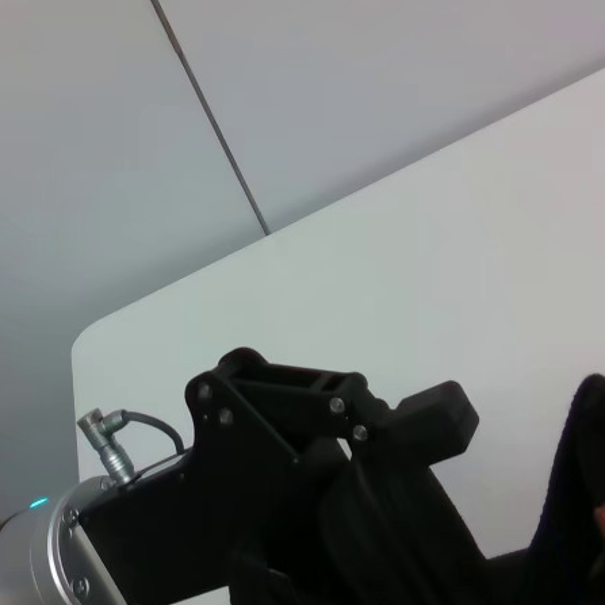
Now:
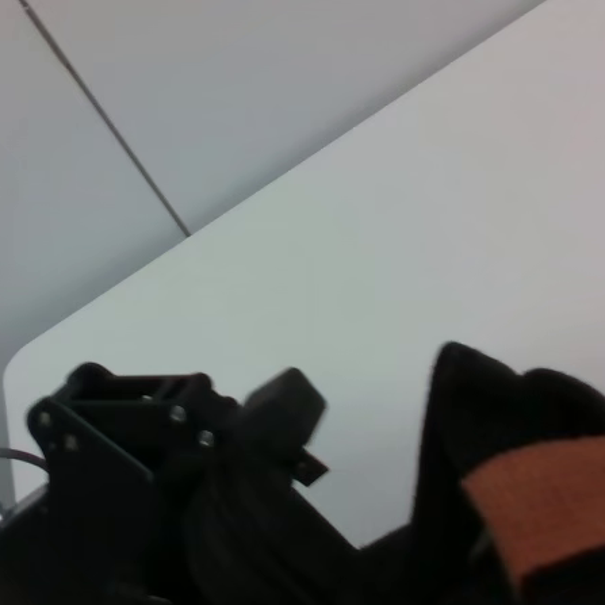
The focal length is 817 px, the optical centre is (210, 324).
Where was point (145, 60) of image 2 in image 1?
[258, 57]
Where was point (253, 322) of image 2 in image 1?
[331, 327]
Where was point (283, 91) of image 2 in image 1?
[386, 104]
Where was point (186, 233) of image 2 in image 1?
[265, 231]
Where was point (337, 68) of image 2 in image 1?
[444, 89]
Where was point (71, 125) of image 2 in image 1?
[176, 110]
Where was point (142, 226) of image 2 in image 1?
[226, 218]
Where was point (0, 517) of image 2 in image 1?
[128, 478]
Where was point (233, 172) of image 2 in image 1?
[323, 177]
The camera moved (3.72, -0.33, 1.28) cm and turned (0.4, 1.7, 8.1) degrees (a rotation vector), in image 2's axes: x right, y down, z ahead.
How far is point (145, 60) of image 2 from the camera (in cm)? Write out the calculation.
Same point in image 1: (258, 57)
Lens distortion: small
Corrected for the turn = (258, 57) rotated by (-0.4, -1.7, -8.1) degrees = (196, 61)
Shift in x = 196 − 145 = 51 px
Pixels from centre = 196 − 210 = -14 px
Depth = (focal length × move right − pixels from centre × move ahead) / shift = (817 × 3.72 − (-14) × 1.28) / 51 = (3039.24 − (-17.92)) / 51 = 3057.16 / 51 = 59.9 cm
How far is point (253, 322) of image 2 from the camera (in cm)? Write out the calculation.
Same point in image 1: (331, 327)
Lens distortion: small
Corrected for the turn = (331, 327) rotated by (-0.4, -1.7, -8.1) degrees = (306, 317)
Shift in x = 306 − 253 = 53 px
Pixels from centre = 306 − 210 = 96 px
Depth = (focal length × move right − pixels from centre × move ahead) / shift = (817 × 3.72 − 96 × 1.28) / 53 = (3039.24 − 122.88) / 53 = 2916.36 / 53 = 55.0 cm
